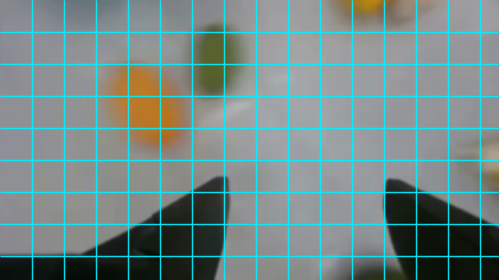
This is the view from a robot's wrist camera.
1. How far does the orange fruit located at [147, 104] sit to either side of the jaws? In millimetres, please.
I'd say 111 millimeters left.
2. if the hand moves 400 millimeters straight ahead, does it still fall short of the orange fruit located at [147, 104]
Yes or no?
no
